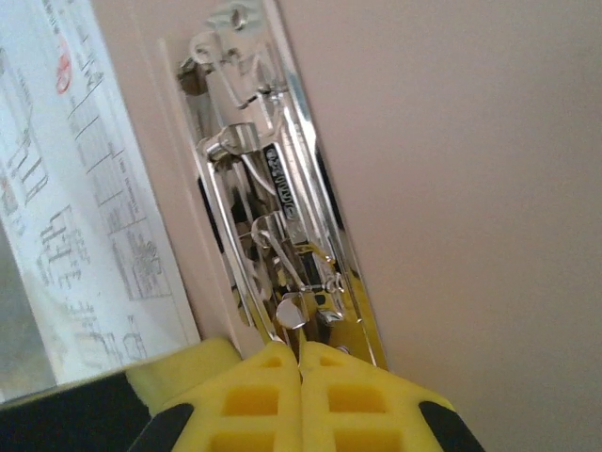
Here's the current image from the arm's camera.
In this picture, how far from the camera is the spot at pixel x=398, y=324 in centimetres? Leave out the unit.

8.2

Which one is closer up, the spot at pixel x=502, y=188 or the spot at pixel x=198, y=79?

spot at pixel x=502, y=188

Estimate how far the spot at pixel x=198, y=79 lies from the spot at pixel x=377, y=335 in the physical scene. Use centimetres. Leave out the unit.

8.3

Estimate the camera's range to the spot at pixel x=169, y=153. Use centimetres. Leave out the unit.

12.1

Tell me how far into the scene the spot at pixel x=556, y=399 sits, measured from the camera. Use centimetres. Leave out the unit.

6.6

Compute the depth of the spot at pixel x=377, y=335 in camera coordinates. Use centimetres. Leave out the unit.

8.6

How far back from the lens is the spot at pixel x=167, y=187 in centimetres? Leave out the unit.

12.7

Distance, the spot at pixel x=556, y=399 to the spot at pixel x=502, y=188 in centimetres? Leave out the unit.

3.9

